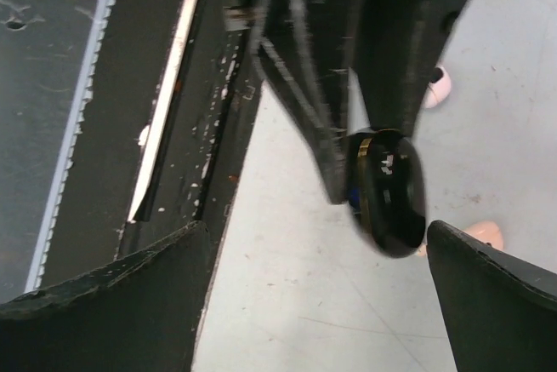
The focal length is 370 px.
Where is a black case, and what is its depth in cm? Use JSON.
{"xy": [391, 191], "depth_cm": 13.9}
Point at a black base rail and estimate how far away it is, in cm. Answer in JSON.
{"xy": [176, 106], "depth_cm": 35.1}
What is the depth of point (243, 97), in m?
0.367
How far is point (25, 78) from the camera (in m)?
0.321
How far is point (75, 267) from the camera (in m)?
0.337
